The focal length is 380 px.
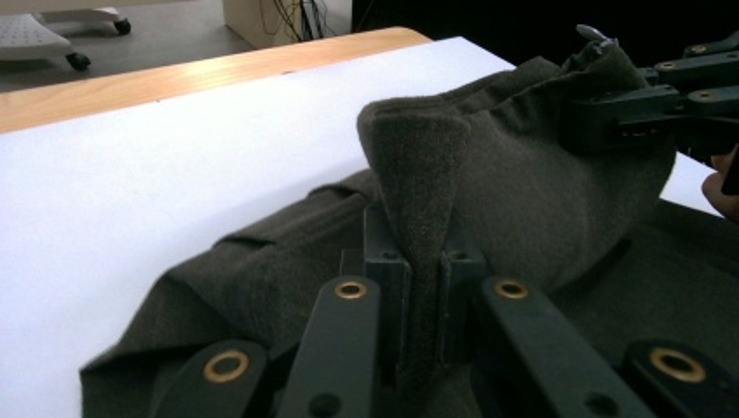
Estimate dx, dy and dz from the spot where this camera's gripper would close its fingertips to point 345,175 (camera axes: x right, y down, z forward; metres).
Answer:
(-0.028, -0.033, 0.166)

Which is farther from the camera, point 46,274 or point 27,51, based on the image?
point 27,51

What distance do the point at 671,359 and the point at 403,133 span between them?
6.4 centimetres

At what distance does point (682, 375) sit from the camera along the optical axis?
0.052 metres

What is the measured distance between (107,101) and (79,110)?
2.3 centimetres

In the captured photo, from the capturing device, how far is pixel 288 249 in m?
0.165

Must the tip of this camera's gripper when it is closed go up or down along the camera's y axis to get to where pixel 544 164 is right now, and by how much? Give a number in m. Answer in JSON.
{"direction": "up", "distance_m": 0.026}

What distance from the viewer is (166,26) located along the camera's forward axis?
68.38 inches

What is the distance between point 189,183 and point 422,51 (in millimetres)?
338

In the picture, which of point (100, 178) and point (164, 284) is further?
point (100, 178)

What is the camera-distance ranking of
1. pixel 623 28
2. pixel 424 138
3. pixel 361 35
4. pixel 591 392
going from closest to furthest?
pixel 591 392, pixel 424 138, pixel 361 35, pixel 623 28

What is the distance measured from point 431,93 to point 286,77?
5.78 inches

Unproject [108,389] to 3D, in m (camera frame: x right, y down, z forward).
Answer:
(-0.107, 0.074, 0.153)

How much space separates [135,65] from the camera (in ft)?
4.820

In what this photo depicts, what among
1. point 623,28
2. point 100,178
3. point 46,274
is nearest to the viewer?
point 46,274

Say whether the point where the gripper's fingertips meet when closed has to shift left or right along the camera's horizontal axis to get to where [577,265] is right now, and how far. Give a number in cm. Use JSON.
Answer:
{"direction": "right", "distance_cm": 7.1}

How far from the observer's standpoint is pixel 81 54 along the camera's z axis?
1.371 metres

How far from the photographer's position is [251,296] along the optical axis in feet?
0.488

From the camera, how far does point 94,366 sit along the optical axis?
0.506 feet

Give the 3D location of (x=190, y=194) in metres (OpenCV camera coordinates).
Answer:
(-0.116, -0.010, 0.244)

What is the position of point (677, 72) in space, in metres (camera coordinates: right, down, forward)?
(0.134, -0.060, 0.164)

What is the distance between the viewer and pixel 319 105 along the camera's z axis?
0.342 metres

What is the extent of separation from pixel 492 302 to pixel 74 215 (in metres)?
0.246

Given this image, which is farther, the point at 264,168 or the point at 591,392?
the point at 264,168

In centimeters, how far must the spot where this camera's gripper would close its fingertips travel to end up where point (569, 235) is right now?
7.1

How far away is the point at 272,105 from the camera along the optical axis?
1.084 ft

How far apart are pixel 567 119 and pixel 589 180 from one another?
0.027m
